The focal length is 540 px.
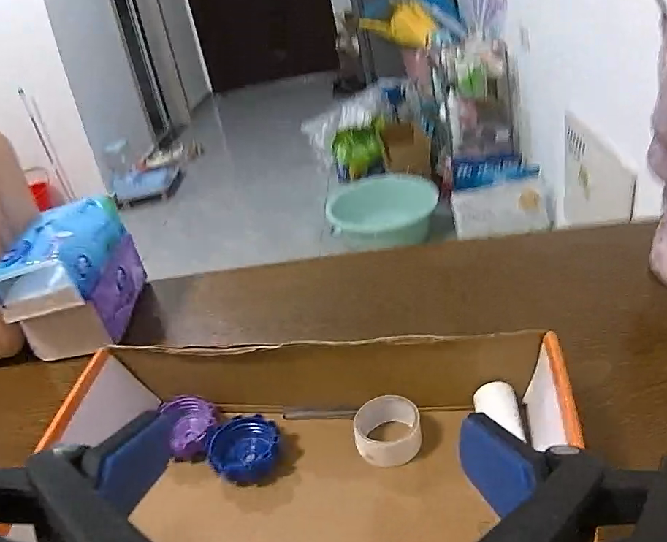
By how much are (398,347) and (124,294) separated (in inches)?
12.65

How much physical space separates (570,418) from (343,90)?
154.69 inches

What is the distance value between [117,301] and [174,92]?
3768mm

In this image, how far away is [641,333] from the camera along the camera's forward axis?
39.9 cm

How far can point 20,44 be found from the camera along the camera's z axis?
7.339 ft

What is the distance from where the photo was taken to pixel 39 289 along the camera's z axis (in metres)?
0.45

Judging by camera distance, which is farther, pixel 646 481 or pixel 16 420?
pixel 16 420

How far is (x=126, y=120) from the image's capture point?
3.07 m

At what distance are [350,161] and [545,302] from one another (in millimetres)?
2101

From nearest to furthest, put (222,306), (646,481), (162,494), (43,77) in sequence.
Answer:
(646,481) → (162,494) → (222,306) → (43,77)

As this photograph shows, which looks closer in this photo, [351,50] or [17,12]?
[17,12]

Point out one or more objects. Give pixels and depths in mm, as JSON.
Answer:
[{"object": "cardboard box", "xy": [336, 349], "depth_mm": 358}]

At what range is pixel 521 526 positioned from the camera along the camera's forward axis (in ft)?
0.22

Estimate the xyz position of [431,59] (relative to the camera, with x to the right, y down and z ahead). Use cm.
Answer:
(38.6, -83.2, 200.3)

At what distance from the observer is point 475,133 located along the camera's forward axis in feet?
6.30

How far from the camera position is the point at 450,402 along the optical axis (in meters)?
0.36

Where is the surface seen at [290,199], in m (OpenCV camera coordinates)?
(-0.207, -0.347, 2.605)

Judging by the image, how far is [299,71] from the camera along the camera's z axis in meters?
4.49
